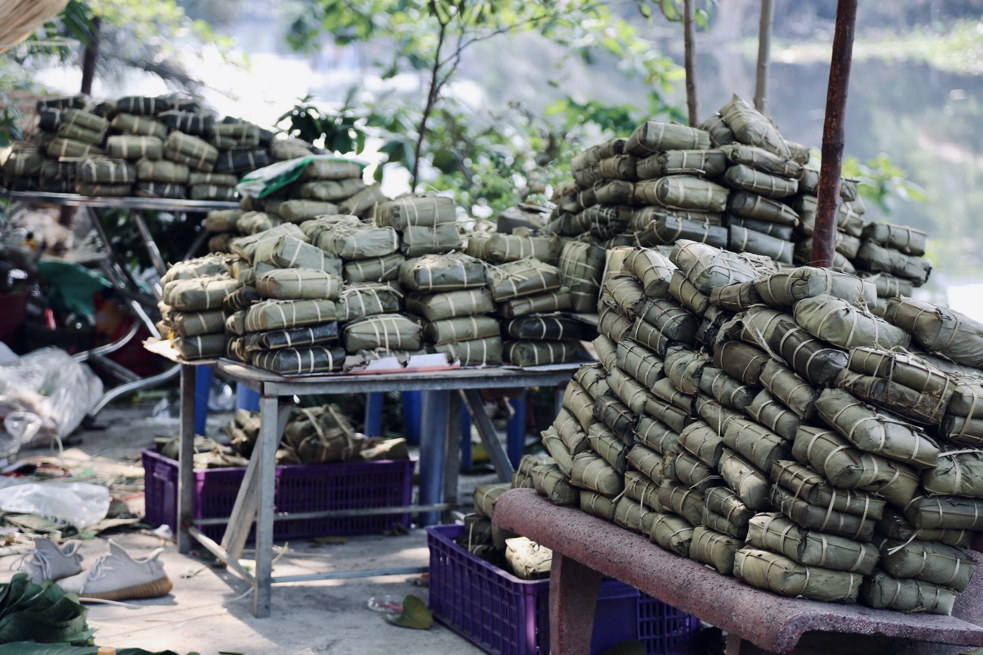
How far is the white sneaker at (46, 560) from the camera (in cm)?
462.5
